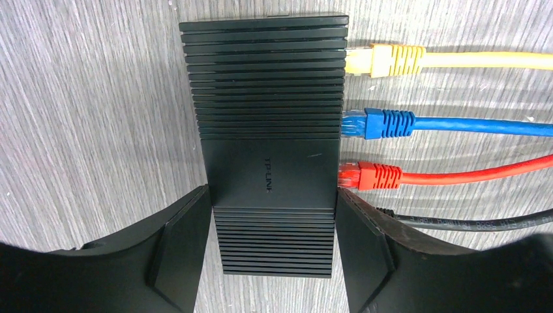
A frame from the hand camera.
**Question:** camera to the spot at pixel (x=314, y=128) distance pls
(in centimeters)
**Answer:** Maybe 12.3 centimeters.

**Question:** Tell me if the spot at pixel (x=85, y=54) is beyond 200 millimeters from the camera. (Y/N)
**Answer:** N

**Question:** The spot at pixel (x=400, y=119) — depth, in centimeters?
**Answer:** About 12.9 centimeters.

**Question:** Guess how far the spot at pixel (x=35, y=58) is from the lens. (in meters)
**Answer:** It's roughly 0.143 meters from the lens.

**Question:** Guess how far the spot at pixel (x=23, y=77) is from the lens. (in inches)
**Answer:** Roughly 5.8 inches from the viewpoint.

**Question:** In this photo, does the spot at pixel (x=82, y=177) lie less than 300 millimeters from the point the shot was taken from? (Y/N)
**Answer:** Y

